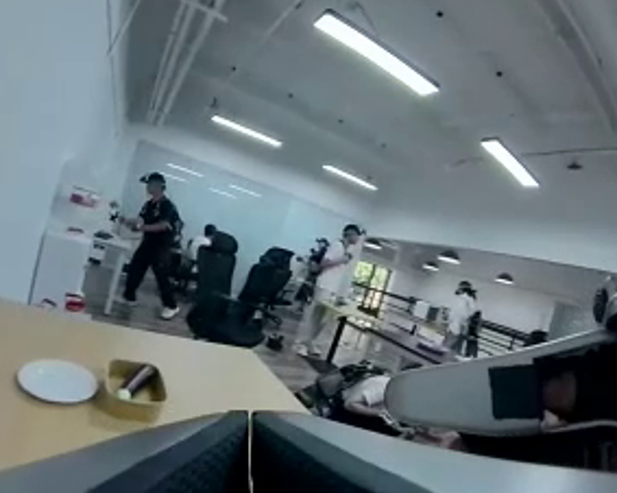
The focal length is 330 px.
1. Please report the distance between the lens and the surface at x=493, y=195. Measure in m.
about 5.25 metres
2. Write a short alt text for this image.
Tilted wide-angle view of a busy workspace
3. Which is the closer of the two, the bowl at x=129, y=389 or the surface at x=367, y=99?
the bowl at x=129, y=389
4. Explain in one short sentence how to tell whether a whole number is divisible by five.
A whole number is divisible by five if its last digit is 0 or 5.
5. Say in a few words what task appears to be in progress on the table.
Moving an item between container and plate
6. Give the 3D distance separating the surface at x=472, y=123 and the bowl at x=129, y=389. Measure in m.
about 4.83 metres
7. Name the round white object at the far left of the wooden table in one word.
Plate
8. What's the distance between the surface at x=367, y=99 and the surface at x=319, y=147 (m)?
about 1.24 metres
